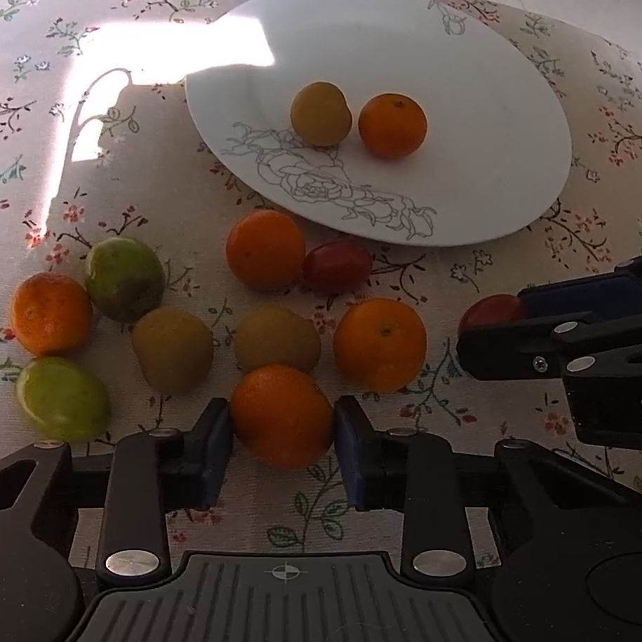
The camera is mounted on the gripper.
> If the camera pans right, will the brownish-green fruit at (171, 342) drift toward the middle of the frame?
No
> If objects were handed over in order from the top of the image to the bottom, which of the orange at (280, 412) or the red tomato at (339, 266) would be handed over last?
The orange
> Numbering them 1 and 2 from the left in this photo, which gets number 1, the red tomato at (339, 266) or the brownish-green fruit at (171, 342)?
The brownish-green fruit
